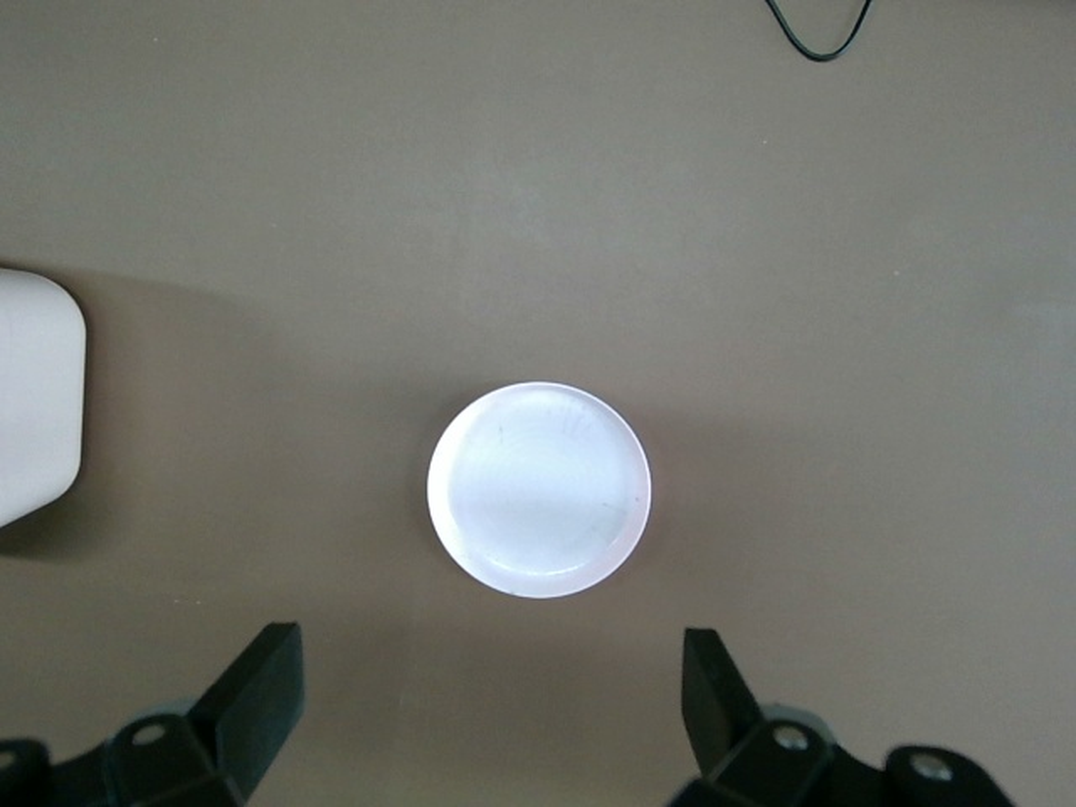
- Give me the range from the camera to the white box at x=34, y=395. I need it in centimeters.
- approx. 47.3 cm
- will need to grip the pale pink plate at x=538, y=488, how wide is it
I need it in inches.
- approx. 7.3 in
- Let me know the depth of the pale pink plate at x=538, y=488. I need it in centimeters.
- approx. 55.4 cm
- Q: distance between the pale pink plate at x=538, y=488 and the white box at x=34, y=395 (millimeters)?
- approx. 386 mm
